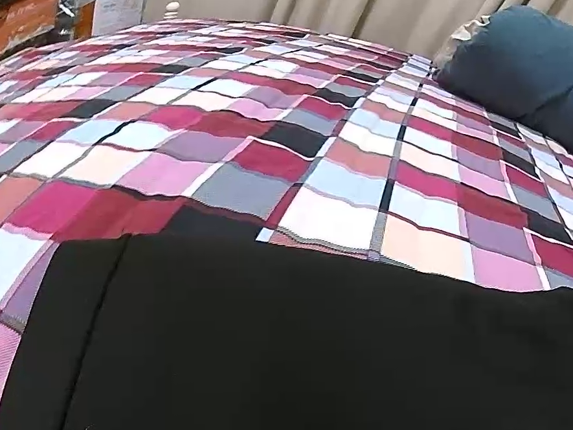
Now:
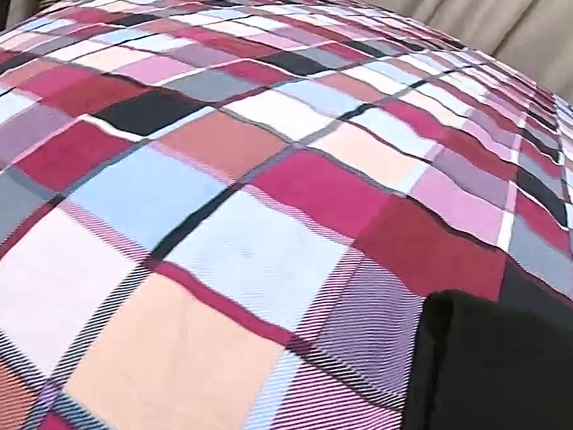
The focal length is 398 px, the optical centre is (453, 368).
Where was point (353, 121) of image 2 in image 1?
[104, 142]
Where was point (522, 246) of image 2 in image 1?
[219, 186]
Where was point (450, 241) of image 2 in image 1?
[137, 207]
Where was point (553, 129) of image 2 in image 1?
[374, 81]
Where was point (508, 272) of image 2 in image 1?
[182, 212]
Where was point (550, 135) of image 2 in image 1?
[361, 87]
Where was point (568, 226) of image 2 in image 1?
[316, 155]
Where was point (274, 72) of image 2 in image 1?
[67, 124]
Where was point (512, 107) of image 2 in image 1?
[324, 74]
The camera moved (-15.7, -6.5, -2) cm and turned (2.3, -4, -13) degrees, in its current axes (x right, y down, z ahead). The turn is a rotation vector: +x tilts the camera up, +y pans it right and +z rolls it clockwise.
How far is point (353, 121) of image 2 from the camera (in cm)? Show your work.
In image 1: (104, 142)
Lens distortion: too large to triangulate
Depth ≈ 23.8 cm
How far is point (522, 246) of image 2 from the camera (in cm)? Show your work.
In image 1: (219, 186)
Lens distortion: too large to triangulate
Depth ≈ 24.9 cm
